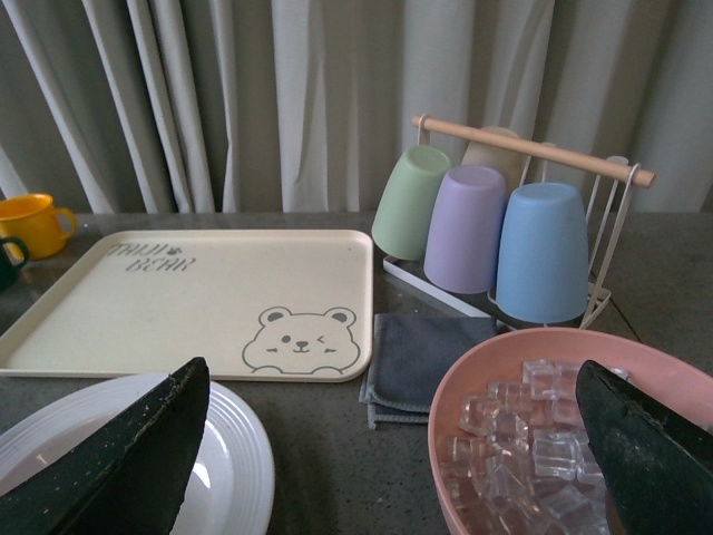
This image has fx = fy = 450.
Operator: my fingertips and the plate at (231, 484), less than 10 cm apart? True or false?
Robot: False
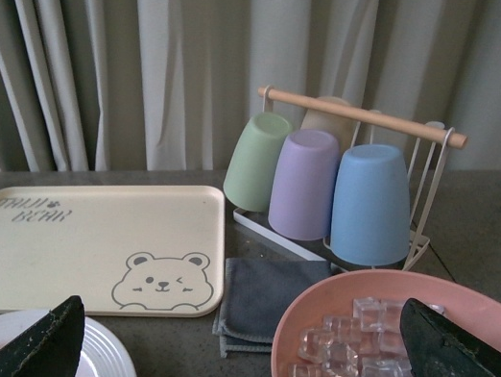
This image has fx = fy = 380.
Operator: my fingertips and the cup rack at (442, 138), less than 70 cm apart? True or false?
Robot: True
